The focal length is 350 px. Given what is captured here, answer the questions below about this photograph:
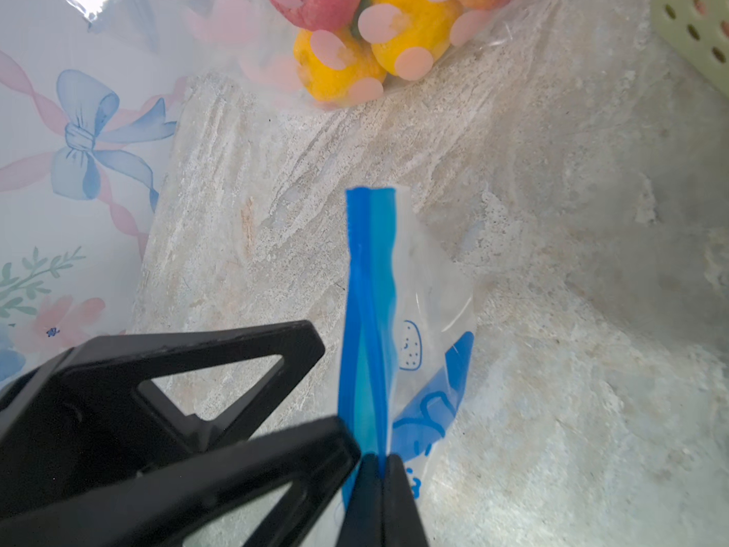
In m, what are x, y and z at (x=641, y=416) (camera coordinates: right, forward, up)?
(0.134, 0.158, -0.065)

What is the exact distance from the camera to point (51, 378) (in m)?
0.110

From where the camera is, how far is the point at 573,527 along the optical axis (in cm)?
16.9

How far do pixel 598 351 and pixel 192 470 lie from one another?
7.28 inches

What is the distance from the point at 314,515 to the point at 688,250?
7.57 inches

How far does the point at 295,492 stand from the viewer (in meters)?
0.087

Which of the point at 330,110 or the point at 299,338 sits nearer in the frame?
the point at 299,338

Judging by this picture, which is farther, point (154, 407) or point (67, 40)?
point (67, 40)

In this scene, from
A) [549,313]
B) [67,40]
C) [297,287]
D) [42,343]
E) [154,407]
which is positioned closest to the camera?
[154,407]

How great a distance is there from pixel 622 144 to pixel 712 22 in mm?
54

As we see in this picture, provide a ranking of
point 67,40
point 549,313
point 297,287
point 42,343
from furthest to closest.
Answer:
1. point 42,343
2. point 67,40
3. point 297,287
4. point 549,313

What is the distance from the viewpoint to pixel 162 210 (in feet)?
1.499

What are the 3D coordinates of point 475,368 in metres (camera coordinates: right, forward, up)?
(0.068, 0.207, -0.054)

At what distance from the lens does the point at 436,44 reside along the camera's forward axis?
8.24 inches

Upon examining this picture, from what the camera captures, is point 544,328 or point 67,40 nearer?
point 544,328

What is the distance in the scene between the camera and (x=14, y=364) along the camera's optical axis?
1.515ft

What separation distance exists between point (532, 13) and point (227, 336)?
0.246 metres

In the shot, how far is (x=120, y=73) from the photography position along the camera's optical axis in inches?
18.48

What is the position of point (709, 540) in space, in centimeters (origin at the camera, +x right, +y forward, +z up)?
(15.1, 14.1, -10.8)

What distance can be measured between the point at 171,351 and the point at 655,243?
0.708ft

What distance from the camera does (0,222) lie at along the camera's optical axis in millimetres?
419

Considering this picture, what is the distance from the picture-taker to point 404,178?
25.2cm

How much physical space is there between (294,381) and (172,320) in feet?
1.108
